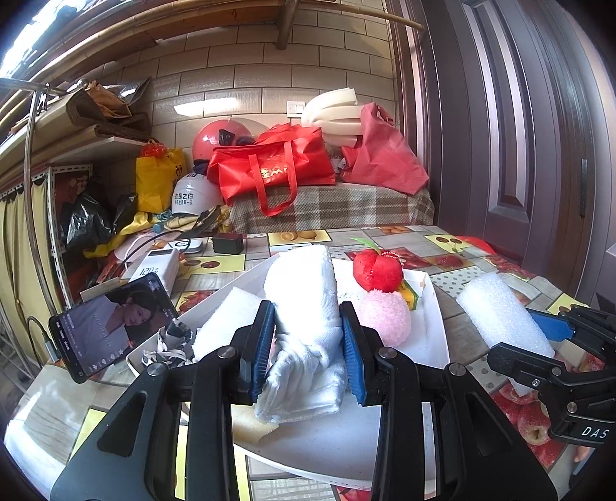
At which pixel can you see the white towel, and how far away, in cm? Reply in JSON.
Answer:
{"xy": [304, 308], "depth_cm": 10.3}

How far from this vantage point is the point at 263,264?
0.364 m

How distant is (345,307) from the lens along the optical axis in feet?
0.359

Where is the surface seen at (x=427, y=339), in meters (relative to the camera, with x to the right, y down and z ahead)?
(0.140, 0.099, 0.232)

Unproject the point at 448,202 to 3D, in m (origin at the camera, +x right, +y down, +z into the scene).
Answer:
(0.571, -0.200, 0.806)

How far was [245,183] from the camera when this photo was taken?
0.692 m

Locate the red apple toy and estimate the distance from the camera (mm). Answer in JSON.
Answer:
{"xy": [377, 272], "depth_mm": 272}

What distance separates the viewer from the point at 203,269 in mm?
439

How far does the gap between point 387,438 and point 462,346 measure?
0.251m

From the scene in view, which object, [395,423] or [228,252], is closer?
[395,423]

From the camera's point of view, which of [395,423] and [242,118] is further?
[242,118]

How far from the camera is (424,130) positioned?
2.642 feet

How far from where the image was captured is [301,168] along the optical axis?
2.304 ft

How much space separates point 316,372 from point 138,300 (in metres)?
0.233

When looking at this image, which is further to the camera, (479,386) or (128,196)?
(128,196)

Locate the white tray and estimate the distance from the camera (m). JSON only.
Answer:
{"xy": [435, 308], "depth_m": 0.242}

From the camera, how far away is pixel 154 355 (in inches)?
6.24

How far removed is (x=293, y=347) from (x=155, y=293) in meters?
0.228

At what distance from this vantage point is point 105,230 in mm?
651

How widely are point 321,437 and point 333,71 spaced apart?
130.0cm
